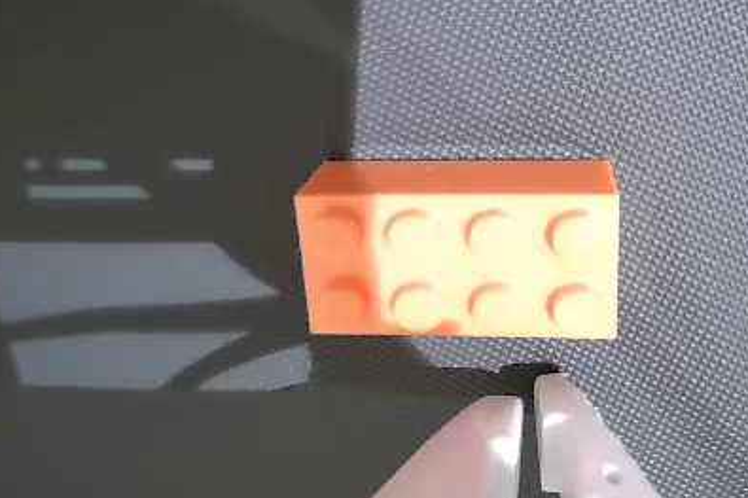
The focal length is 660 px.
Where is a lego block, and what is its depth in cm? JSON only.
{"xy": [415, 247], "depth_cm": 7.4}
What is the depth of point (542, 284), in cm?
7.4
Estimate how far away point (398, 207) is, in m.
0.074
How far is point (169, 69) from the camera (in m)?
0.080
